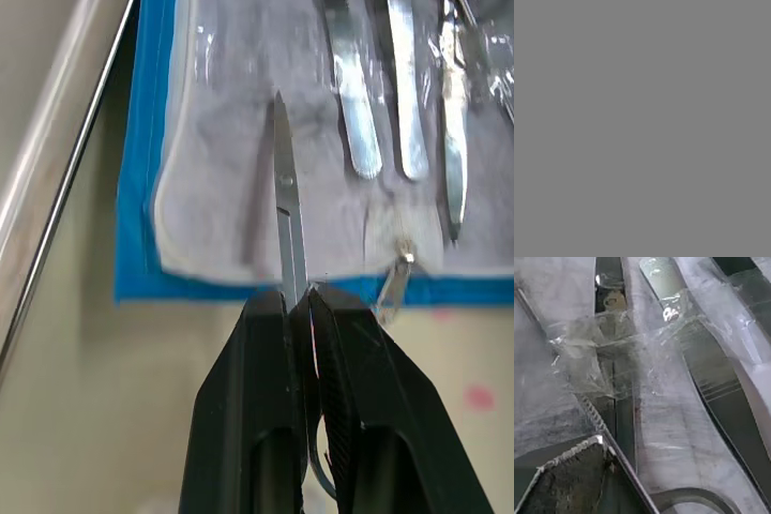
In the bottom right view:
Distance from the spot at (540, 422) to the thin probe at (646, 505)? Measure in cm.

3.7

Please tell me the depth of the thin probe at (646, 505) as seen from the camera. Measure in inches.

3.9

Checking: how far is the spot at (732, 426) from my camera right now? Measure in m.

0.109

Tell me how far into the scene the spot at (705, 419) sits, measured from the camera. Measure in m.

0.114

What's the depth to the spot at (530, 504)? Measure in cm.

7.2

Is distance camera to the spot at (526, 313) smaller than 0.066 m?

No

